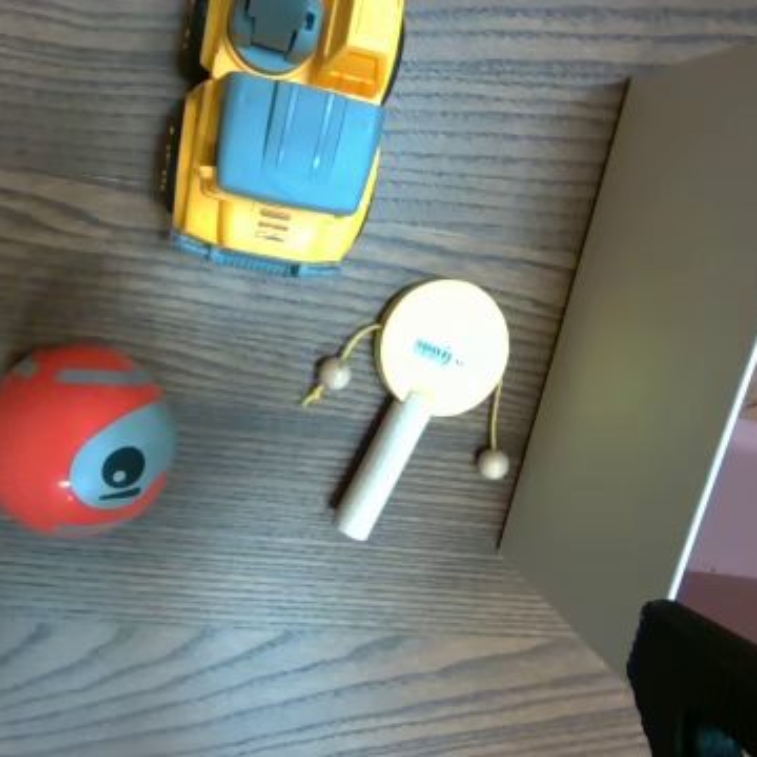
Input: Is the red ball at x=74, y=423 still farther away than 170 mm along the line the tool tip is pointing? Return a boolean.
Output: false
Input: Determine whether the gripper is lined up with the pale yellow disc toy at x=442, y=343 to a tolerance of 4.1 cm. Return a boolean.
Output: false
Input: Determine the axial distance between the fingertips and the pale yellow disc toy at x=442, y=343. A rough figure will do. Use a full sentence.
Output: Along where the gripper points, the separation between its tips and the pale yellow disc toy at x=442, y=343 is 16 cm.
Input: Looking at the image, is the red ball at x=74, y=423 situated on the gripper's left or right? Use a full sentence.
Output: Measured against the claw, the red ball at x=74, y=423 lies left.
